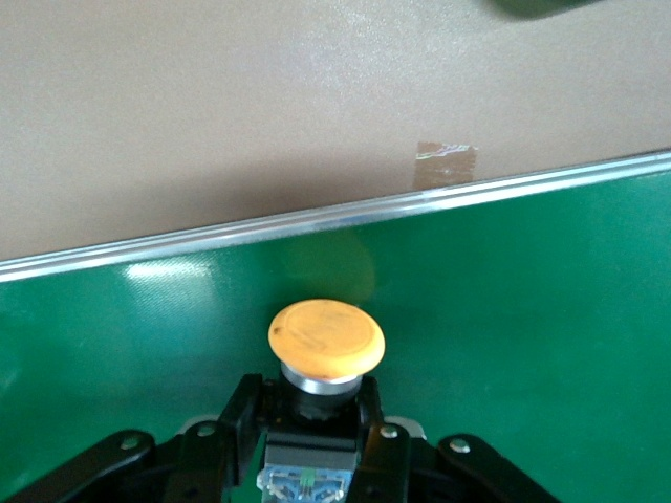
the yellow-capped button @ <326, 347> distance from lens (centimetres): 13.1
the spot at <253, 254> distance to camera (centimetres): 15.2
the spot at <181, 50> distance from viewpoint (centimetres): 18.9
